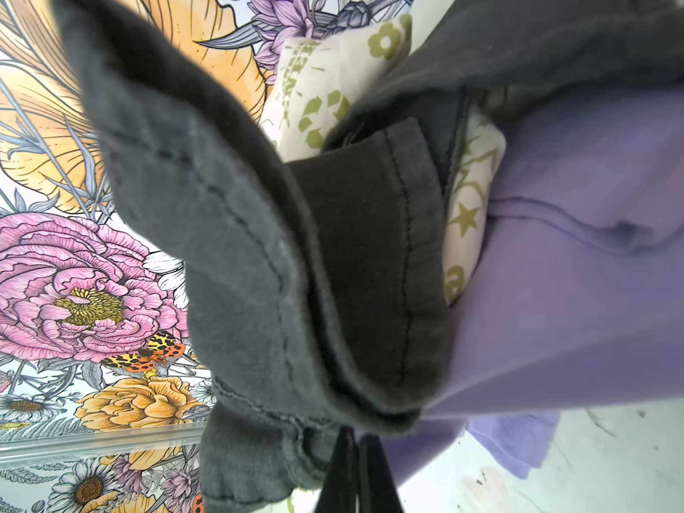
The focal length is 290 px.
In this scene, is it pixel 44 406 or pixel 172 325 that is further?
pixel 44 406

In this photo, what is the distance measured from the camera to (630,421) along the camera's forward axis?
0.355 feet

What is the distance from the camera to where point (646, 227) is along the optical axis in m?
0.08

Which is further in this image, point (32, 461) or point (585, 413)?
point (32, 461)

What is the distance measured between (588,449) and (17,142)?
560 millimetres

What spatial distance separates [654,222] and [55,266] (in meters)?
0.64

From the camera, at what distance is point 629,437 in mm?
108

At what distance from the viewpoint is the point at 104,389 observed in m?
0.66

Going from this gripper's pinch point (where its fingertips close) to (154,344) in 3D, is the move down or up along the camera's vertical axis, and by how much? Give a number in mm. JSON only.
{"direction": "down", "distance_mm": 117}

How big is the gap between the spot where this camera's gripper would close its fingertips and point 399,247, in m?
0.06

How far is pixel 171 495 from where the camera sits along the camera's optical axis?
0.75 metres

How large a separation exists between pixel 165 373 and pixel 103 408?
0.18 m

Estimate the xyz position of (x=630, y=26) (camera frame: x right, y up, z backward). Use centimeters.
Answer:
(8.7, 6.5, -8.5)

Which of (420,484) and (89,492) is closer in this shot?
(420,484)

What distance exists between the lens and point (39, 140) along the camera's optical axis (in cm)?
35.2

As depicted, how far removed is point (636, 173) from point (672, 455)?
0.327 feet

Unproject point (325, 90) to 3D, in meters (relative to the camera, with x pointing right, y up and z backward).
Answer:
(-0.008, 0.080, -0.153)

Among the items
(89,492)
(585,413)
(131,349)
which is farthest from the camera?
(89,492)

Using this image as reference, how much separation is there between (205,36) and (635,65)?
372 mm

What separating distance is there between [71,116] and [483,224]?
44.6 cm

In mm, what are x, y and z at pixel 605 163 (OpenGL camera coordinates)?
(86, 28, -91)

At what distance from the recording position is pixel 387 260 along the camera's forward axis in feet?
0.33

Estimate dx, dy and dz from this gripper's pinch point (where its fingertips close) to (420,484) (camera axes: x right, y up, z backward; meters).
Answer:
(0.053, -0.099, -0.105)

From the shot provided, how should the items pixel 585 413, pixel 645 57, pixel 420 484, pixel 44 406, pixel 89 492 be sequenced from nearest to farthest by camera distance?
pixel 645 57, pixel 585 413, pixel 420 484, pixel 44 406, pixel 89 492

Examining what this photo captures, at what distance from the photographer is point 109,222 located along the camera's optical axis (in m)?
0.43

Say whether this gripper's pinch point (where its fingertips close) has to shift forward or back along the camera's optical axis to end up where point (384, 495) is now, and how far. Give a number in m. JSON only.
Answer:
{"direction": "back", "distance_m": 0.031}

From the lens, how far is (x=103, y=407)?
0.70 meters
